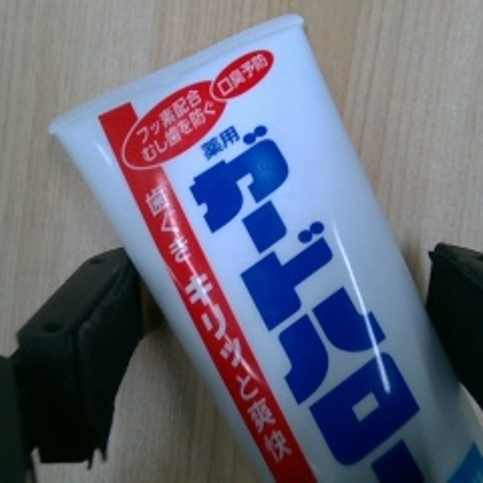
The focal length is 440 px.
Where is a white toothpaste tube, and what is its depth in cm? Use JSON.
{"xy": [274, 250], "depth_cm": 7.2}
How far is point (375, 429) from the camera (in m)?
0.08
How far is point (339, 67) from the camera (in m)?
0.11
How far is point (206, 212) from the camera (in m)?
0.08
